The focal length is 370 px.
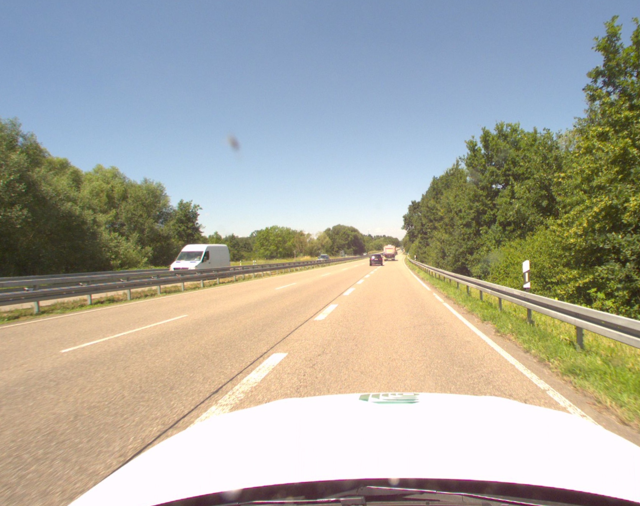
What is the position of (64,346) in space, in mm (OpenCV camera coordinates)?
(-4459, 1668, 7653)

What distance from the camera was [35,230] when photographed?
31.1m

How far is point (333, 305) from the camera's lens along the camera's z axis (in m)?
11.7

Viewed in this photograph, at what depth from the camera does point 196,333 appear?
27.1ft

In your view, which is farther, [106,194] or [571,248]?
[106,194]

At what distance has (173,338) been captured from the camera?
26.0 ft

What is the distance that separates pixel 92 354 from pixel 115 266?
41.7 m

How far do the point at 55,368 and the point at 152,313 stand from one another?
5555mm

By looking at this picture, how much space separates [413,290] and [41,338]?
39.5ft

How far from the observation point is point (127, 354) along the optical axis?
6443 millimetres

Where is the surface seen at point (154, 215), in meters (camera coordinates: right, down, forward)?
(-20.67, -4.78, 52.97)

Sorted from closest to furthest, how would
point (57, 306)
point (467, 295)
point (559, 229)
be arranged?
1. point (559, 229)
2. point (467, 295)
3. point (57, 306)

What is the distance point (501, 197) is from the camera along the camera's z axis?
18.1m

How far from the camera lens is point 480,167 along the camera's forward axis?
2142 cm

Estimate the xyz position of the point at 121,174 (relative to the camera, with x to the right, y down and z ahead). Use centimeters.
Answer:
(-2497, -1008, 5382)

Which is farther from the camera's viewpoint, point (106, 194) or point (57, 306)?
point (106, 194)

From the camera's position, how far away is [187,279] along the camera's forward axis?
20782mm

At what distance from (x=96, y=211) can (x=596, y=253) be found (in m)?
47.9

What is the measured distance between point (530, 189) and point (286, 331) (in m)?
14.2

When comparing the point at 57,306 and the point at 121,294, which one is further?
the point at 121,294

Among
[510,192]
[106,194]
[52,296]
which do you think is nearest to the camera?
[52,296]

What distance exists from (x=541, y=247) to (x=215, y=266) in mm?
23910

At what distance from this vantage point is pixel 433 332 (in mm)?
7023
